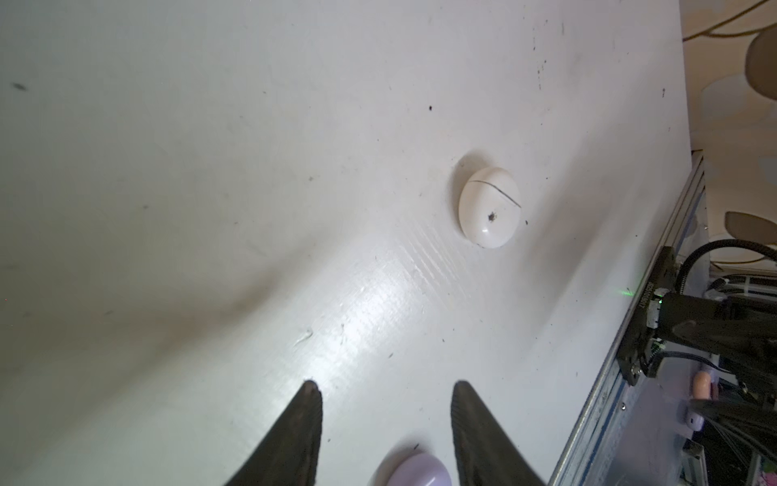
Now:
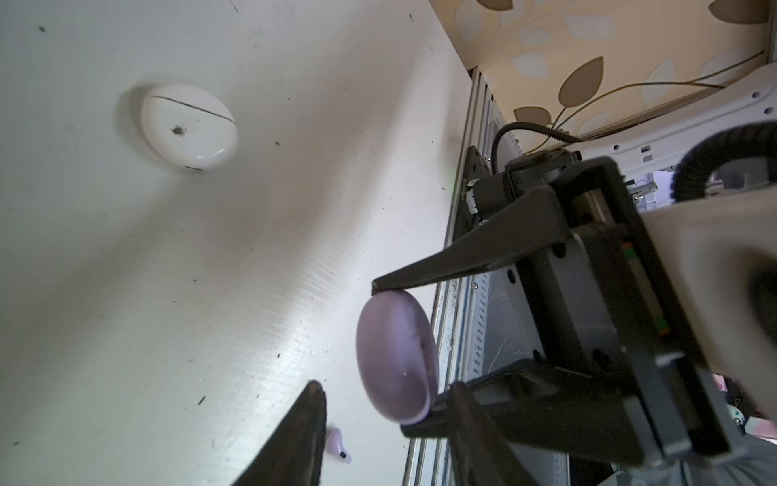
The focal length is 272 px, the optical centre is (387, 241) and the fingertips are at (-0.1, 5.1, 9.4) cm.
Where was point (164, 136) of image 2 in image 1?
[481, 220]
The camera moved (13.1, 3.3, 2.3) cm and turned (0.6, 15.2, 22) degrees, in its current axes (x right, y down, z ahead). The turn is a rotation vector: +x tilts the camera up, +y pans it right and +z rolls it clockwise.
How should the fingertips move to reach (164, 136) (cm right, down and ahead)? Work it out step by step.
In image 1: (481, 220)
Lens distortion: small
Corrected for the turn = (481, 220) rotated by (-0.6, -15.2, -22) degrees = (394, 205)
Parallax in x = 394 - 164 = 230 px
Pixels from centre = 394 - 387 = 7 px
Depth = (focal length * move right - pixels from centre * move ahead) / parallax = (272 * 13.1 - 7 * 2.3) / 230 = (3563.2 - 16.1) / 230 = 3547.1 / 230 = 15.4 cm
Right of the camera: about -12.7 cm
Down from the camera: about -5.6 cm
Offset = (right, down, depth) - fingertips = (-12.7, -5.6, 15.4) - (-0.1, 5.1, 9.4) = (-12.6, -10.7, 6.0) cm
Between the fingers? no
